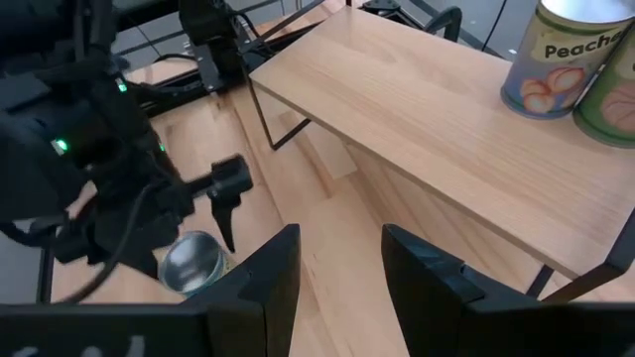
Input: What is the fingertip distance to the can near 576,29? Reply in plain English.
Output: Estimated at 10.4 inches.
